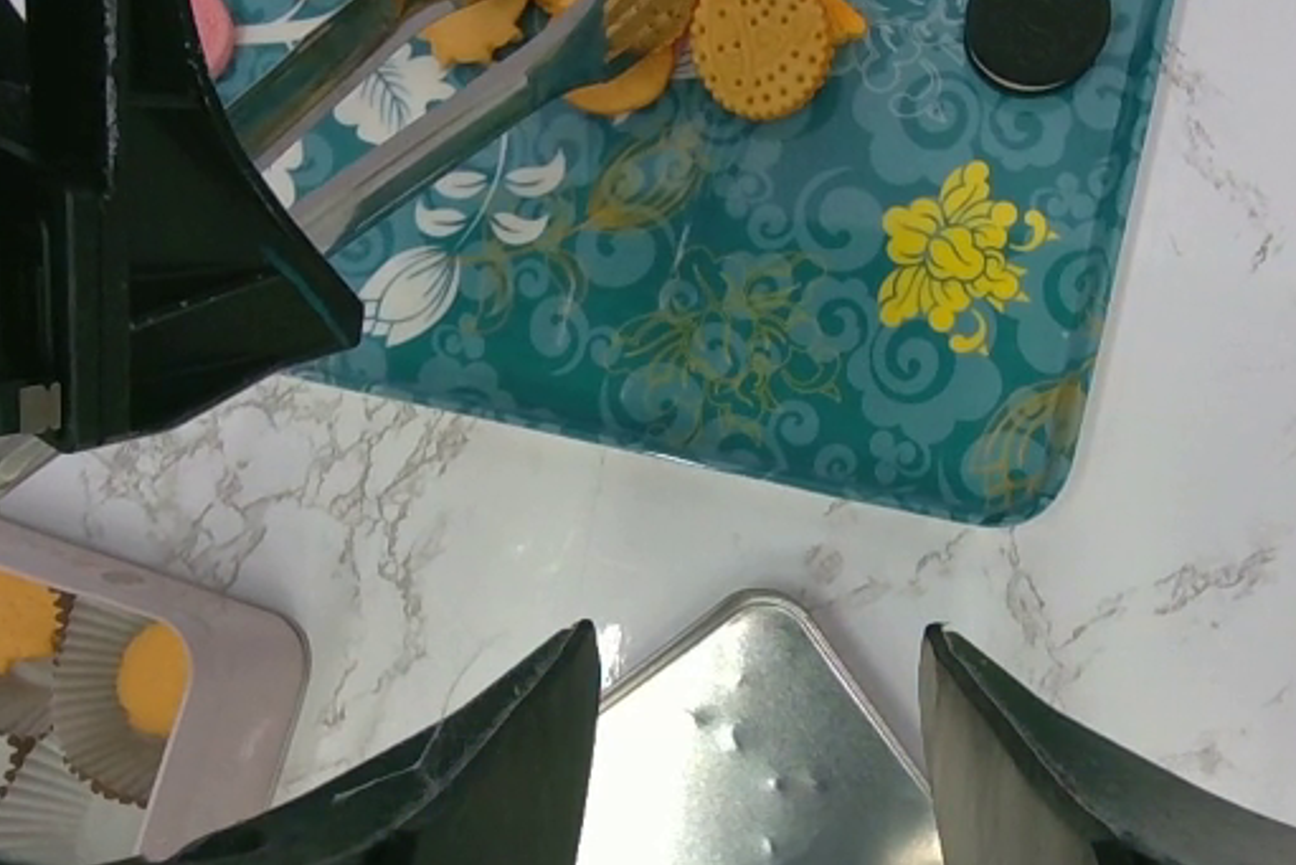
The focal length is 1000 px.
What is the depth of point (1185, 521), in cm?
31.1
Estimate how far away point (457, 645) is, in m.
0.34
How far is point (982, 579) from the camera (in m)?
0.32
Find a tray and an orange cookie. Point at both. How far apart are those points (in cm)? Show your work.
Tray: at (655, 280), depth ≈ 34.1 cm
Orange cookie: at (762, 44), depth ≈ 32.2 cm
Gap across the image ≈ 8.1 cm
Depth gap = 34.1 − 32.2 = 1.9 cm
Distance = √(gap across the image² + depth gap²) = √(8.1² + 1.9²) = 8.3 cm
